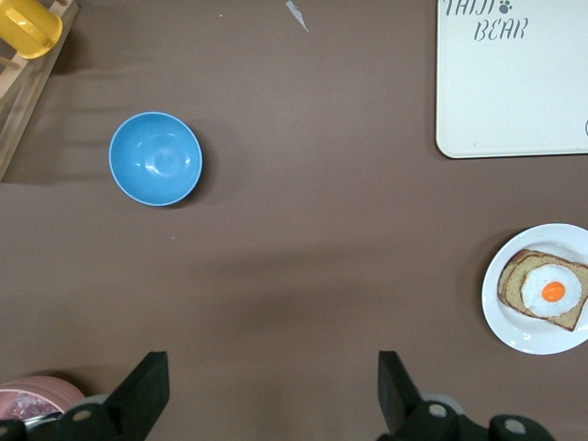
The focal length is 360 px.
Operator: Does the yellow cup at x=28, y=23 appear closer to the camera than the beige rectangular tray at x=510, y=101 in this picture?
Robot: Yes.
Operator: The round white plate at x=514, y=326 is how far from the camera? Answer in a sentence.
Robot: The round white plate at x=514, y=326 sits about 594 millimetres away.
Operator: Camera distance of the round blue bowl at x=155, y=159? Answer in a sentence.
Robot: It's about 552 millimetres away.
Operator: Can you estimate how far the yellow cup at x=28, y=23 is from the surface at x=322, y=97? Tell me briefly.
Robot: ~398 millimetres
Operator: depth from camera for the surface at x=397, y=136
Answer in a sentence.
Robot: It's 566 millimetres away.
